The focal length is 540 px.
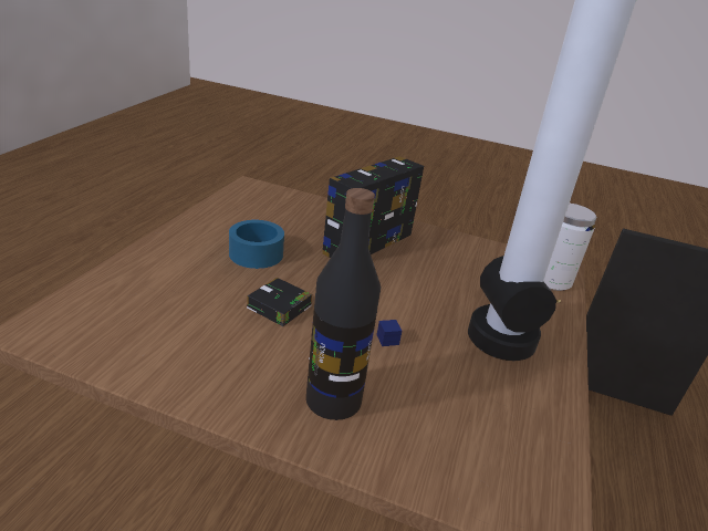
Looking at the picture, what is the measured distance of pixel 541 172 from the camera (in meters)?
0.709

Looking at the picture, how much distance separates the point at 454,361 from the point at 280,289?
30.2cm

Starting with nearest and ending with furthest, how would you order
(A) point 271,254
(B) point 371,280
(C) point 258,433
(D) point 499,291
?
1. (B) point 371,280
2. (C) point 258,433
3. (D) point 499,291
4. (A) point 271,254

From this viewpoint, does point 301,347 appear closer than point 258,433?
No

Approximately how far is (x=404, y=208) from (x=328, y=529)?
102.3 centimetres

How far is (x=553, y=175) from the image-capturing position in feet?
2.304

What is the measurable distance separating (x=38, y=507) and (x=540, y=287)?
153.7cm

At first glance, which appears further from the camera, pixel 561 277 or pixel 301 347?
pixel 561 277

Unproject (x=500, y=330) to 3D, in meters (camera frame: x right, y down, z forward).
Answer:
(0.228, 0.101, 0.838)

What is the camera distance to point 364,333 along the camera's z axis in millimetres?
632

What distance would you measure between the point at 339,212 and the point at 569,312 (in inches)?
17.93

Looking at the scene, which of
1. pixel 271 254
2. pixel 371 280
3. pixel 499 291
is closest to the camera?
pixel 371 280

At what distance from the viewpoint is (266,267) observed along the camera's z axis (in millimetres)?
987

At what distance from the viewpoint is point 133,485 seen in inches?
63.91

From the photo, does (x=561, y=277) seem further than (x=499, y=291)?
Yes

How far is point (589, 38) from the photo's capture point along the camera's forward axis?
2.029 feet

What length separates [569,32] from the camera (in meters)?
0.638

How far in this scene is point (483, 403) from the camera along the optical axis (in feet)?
2.468

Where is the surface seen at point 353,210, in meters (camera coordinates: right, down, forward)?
(-0.001, -0.058, 0.568)

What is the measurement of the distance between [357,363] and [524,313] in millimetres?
292

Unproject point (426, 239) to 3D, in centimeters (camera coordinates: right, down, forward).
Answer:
(15.6, -5.6, 115.8)

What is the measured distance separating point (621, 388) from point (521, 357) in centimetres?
160.7

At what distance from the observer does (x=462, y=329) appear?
0.896 m
